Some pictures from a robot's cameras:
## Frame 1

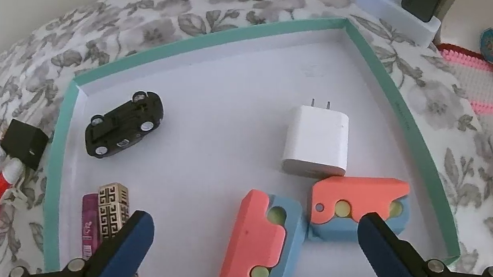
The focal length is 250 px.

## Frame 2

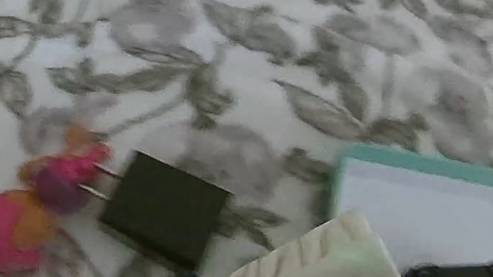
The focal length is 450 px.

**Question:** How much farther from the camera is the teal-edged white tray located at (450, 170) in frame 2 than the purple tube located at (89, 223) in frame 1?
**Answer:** 3.4 inches

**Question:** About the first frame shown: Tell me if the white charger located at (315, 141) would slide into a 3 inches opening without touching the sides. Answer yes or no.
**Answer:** Yes

